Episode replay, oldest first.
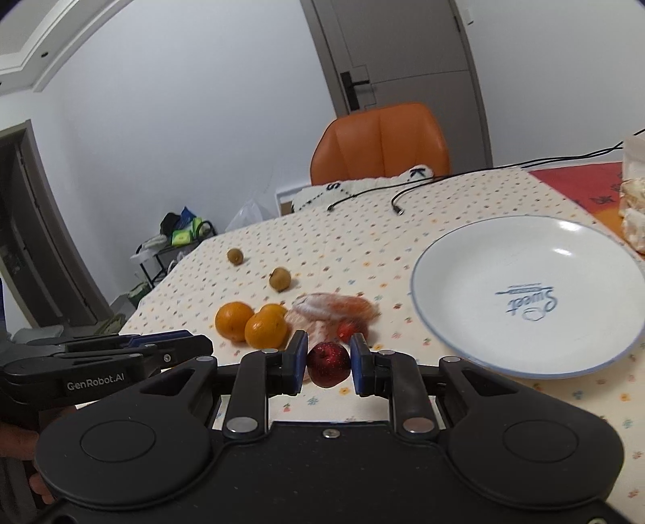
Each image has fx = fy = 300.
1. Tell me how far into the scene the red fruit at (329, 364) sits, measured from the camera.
117 mm
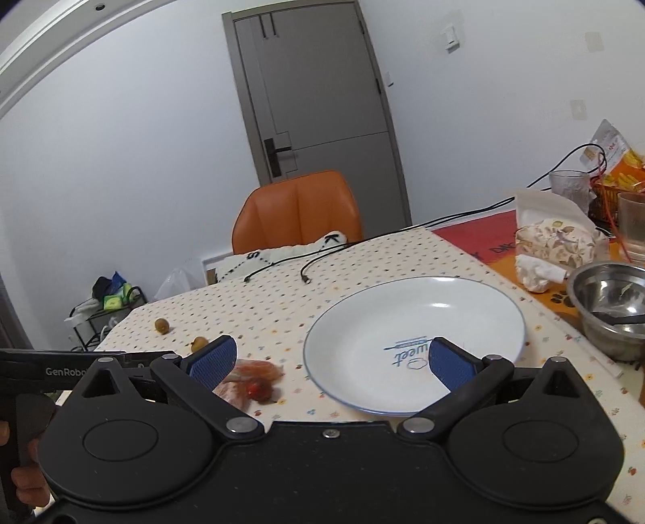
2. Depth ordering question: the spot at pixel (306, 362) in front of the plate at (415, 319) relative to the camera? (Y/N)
Y
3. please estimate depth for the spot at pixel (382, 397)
240 mm
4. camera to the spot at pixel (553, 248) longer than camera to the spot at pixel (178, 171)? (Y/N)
N
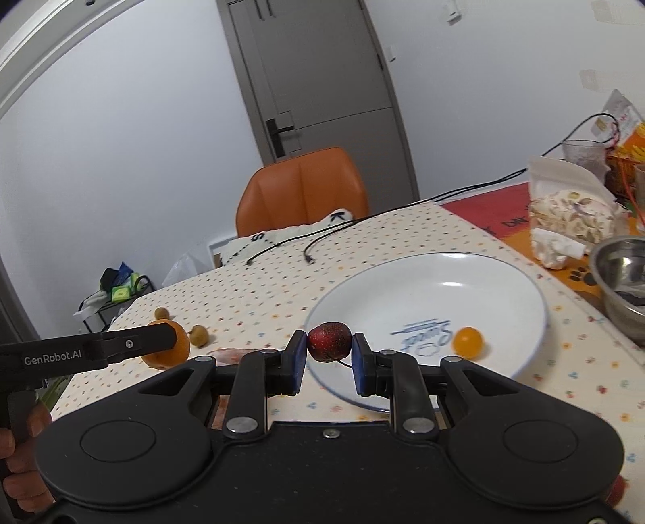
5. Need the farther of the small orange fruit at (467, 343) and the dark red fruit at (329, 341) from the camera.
the small orange fruit
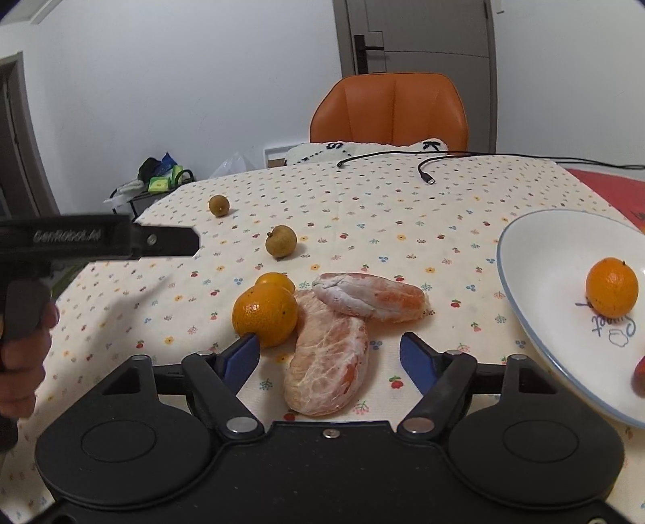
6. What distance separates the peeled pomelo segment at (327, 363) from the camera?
144 mm
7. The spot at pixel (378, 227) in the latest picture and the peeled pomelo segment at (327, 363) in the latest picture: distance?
172 mm
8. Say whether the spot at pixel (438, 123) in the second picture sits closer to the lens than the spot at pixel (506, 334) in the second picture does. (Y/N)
N
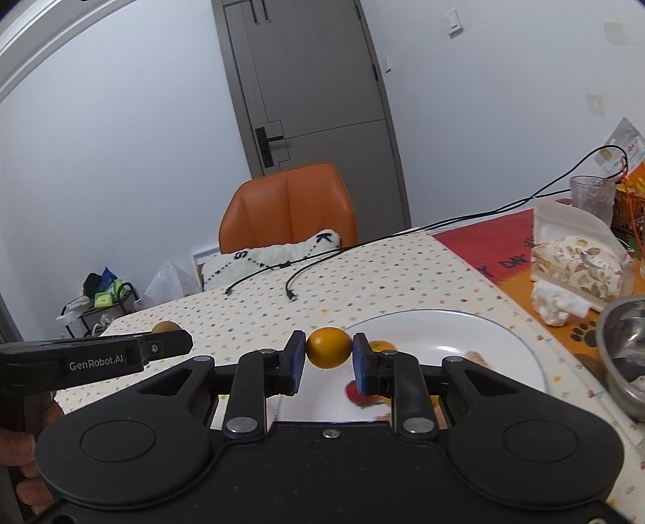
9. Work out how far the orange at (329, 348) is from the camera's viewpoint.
127 mm
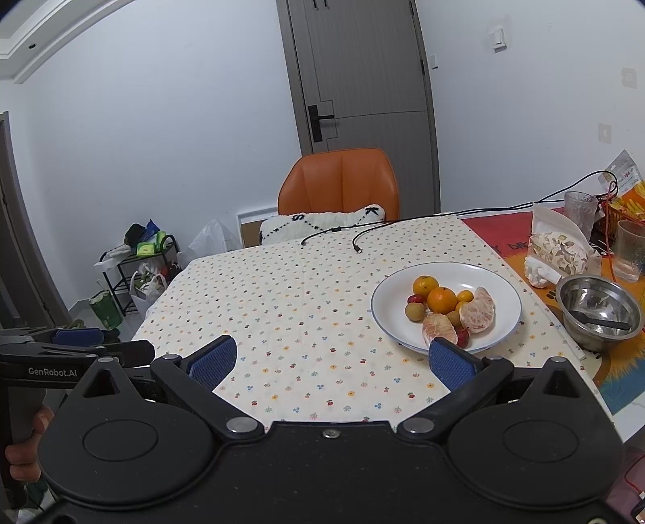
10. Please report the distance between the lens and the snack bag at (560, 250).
417 mm
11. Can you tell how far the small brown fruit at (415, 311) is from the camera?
399 mm
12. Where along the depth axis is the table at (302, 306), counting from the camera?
493 mm
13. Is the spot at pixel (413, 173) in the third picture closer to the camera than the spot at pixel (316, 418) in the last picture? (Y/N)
N
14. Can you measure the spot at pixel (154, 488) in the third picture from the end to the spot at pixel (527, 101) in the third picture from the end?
1645 mm
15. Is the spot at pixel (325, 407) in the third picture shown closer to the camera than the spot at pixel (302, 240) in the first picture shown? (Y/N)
Y
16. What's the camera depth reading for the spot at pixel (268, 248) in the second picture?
1082 mm
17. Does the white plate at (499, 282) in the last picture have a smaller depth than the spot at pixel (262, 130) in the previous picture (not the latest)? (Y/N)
Y
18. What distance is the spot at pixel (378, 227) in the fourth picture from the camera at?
285 mm
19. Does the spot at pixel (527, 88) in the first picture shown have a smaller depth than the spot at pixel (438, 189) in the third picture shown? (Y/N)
Y
